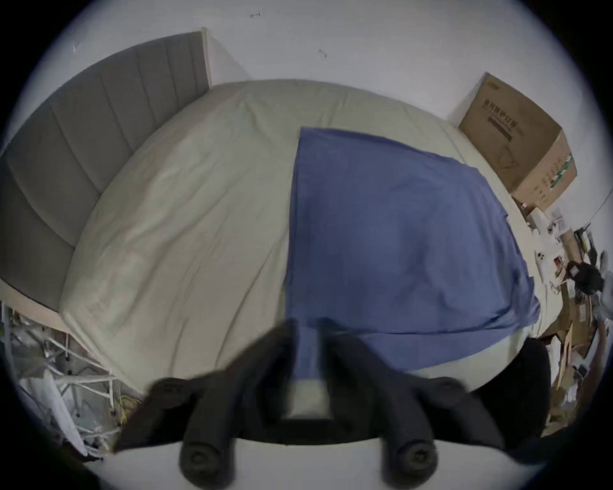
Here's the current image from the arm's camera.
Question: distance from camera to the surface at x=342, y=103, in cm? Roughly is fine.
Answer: The surface at x=342, y=103 sits about 50 cm away.

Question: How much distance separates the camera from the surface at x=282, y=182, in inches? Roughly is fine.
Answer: Roughly 11 in.

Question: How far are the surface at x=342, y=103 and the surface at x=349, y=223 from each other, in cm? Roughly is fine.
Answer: About 53 cm, straight-line.

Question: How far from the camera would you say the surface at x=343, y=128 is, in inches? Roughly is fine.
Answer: Estimated at 15 in.

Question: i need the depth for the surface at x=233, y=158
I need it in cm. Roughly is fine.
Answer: Somewhere near 30 cm.

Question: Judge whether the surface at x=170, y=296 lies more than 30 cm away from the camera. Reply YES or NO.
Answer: NO

